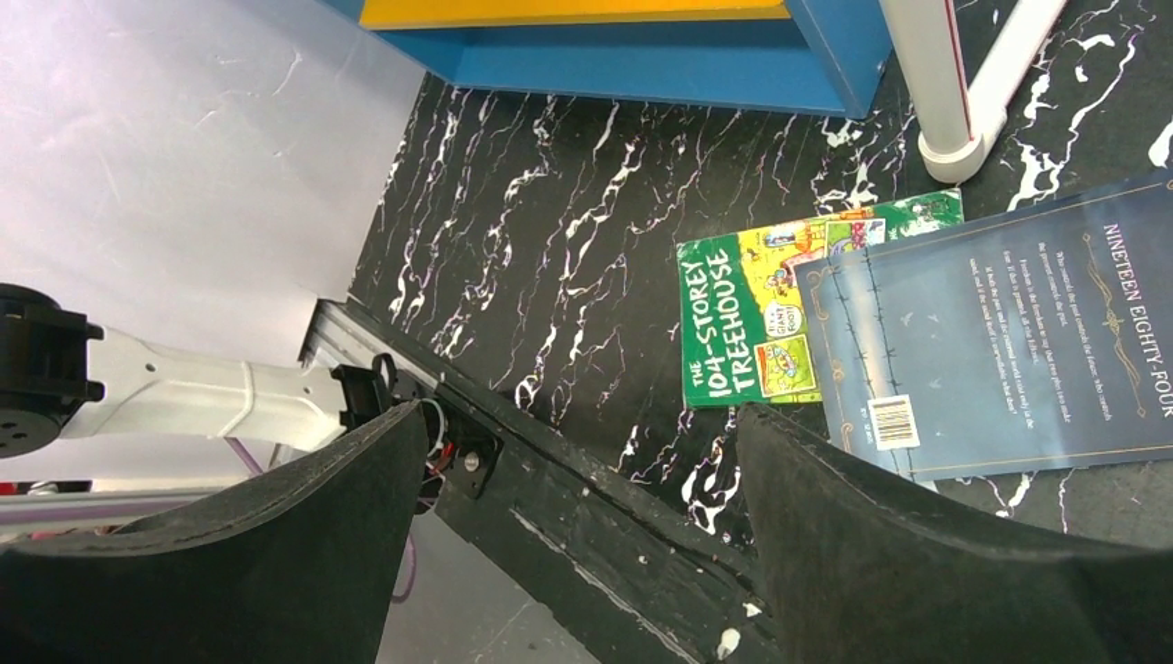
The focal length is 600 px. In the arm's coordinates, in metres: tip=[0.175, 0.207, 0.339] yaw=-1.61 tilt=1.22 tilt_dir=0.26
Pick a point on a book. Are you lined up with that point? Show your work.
Book: pixel (991, 324)
Going straight down, the gripper lands at: (870, 455)
Error right in the image ≈ 0.081 m
Error up in the image ≈ 0.068 m
Image right, in the arm's axes = (cos(yaw), sin(yaw)) = (cos(-1.61), sin(-1.61)) = (-0.039, -0.999)
Image up, in the arm's axes = (-sin(yaw), cos(yaw)) = (0.999, -0.039)
Move = error right × image right + error up × image up = 0.081 × (-0.039, -0.999) + 0.068 × (0.999, -0.039) = (0.065, -0.084) m
Goal = tip + move = (0.175, 0.207) + (0.065, -0.084) = (0.240, 0.123) m
Length of the move = √(0.065² + (-0.084)²) = 0.106 m
Lined up (within 0.02 m)? 0.106 ≥ 0.02, so no
